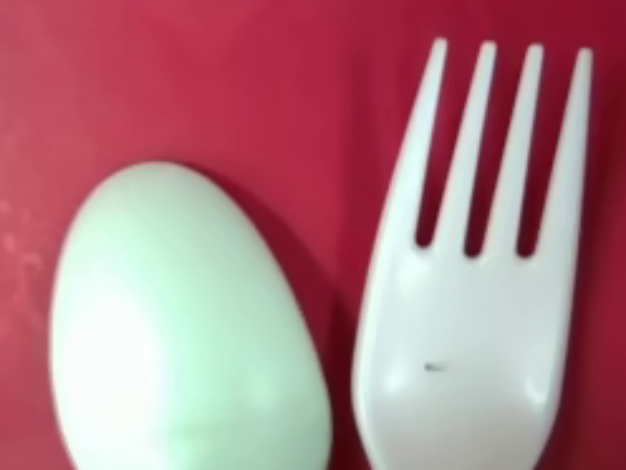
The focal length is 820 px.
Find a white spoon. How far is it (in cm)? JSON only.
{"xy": [190, 397], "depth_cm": 10.1}
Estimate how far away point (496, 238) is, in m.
0.096
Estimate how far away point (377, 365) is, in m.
0.100
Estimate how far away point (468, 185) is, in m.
0.096
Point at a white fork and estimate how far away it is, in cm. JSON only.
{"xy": [465, 317], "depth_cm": 9.8}
